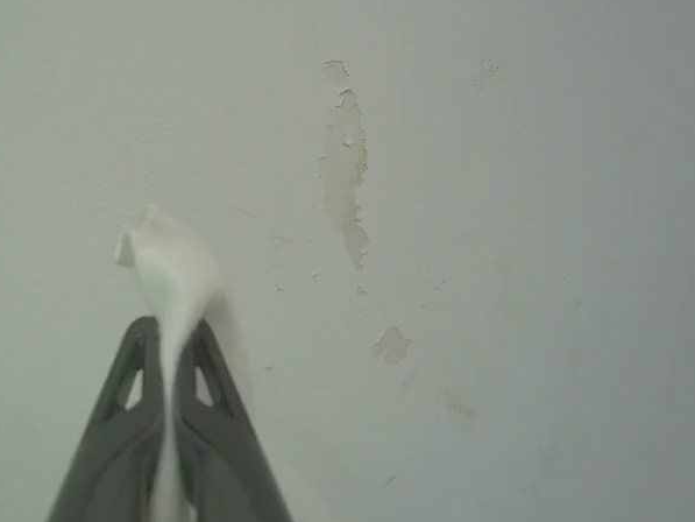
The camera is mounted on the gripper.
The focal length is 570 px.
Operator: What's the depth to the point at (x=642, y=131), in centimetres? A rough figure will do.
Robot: About 34 centimetres
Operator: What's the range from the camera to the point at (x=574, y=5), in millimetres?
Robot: About 317 millimetres
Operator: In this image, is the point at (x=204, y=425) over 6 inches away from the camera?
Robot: No
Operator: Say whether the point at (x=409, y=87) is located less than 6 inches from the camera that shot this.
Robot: No
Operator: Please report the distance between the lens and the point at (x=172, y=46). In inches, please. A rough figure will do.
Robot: About 9 inches
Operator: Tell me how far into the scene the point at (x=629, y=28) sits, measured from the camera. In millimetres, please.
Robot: About 330 millimetres
